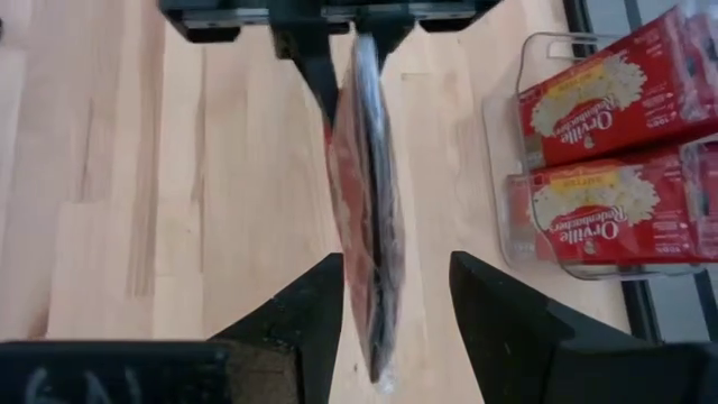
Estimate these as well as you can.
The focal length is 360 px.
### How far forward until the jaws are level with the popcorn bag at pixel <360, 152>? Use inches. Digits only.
0.3

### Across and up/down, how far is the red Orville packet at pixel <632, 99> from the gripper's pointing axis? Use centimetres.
right: 25.5 and up: 2.8

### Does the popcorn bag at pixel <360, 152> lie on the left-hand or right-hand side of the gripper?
left

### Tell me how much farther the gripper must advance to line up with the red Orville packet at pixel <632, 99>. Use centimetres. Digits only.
27.1

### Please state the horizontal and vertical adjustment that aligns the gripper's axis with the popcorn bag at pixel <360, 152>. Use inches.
left: 0.4 and up: 1.3

